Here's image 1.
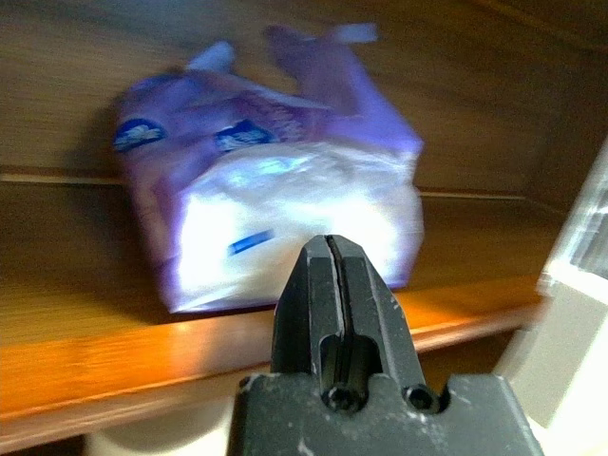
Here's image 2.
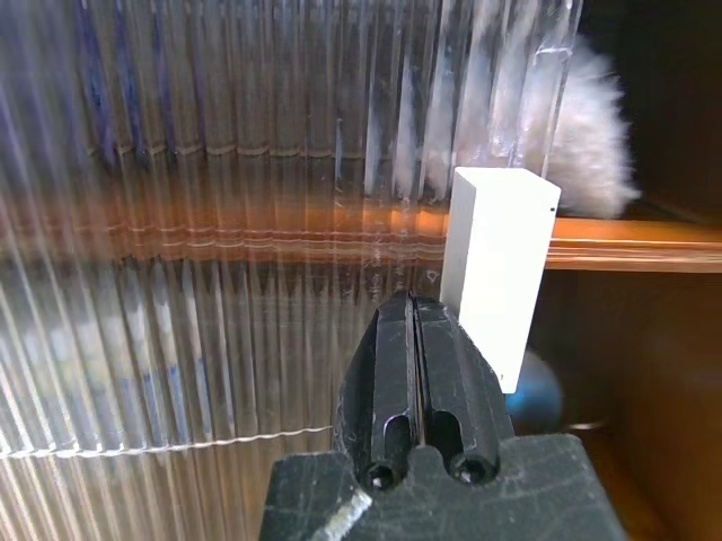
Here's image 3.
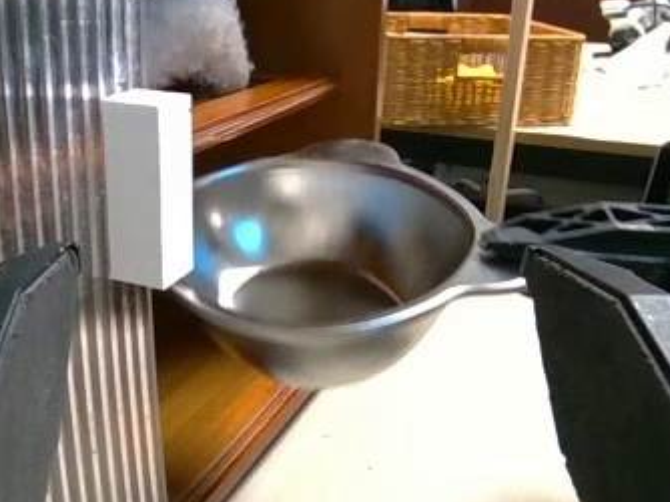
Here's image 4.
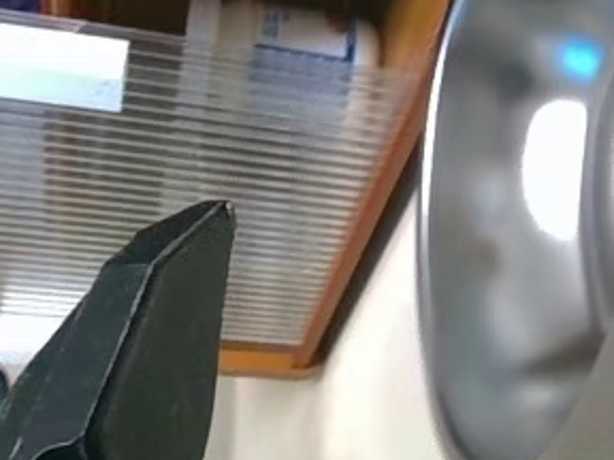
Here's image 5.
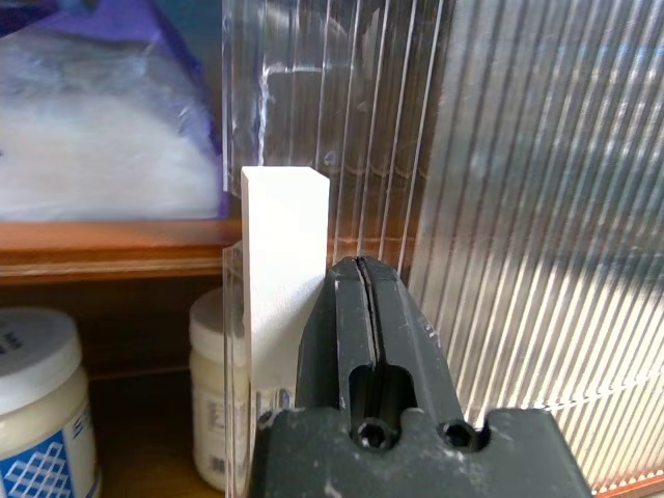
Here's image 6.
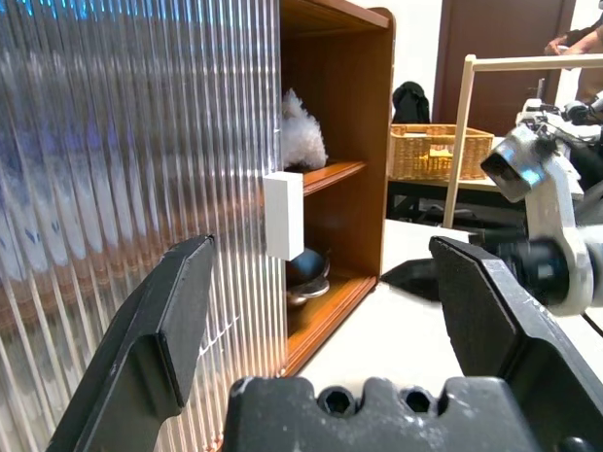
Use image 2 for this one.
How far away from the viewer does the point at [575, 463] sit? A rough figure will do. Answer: 6 centimetres
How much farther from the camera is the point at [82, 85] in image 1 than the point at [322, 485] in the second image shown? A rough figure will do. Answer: 16 centimetres
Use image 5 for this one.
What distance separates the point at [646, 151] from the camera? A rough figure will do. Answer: 16 centimetres
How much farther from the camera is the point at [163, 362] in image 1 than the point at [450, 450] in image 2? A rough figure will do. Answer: 4 centimetres
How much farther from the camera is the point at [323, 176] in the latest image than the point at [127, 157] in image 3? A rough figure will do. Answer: 16 centimetres
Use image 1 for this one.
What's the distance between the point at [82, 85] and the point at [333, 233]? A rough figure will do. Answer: 19 centimetres
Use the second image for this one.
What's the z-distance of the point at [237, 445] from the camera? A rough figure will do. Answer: 17 centimetres
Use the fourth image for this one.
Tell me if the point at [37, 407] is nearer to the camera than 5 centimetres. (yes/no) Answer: No
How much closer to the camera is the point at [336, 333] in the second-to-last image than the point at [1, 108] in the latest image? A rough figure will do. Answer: 6 centimetres
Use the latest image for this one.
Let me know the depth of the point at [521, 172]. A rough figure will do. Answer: 26 centimetres
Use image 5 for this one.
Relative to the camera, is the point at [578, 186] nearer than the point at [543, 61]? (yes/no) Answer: No
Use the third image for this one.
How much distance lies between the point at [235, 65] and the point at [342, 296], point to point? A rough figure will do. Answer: 16 centimetres
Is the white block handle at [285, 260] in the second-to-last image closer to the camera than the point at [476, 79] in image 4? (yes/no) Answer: Yes
